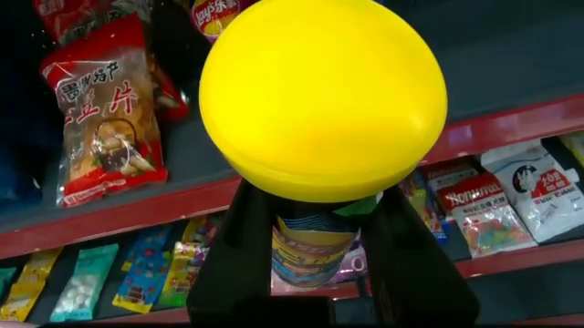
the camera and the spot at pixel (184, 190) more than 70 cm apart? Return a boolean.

false

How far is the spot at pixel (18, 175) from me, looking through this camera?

around 46.5 cm

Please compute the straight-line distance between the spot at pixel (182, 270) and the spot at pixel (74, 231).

around 38.3 cm

